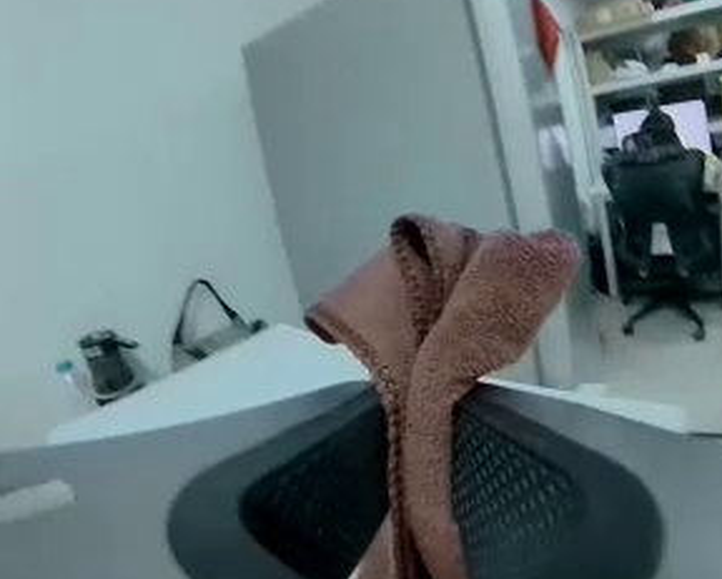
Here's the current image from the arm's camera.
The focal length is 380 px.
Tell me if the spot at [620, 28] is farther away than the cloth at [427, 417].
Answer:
Yes.
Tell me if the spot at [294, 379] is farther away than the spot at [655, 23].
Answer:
No.
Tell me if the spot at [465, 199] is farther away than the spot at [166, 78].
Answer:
No.
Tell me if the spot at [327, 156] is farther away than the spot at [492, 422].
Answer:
Yes.
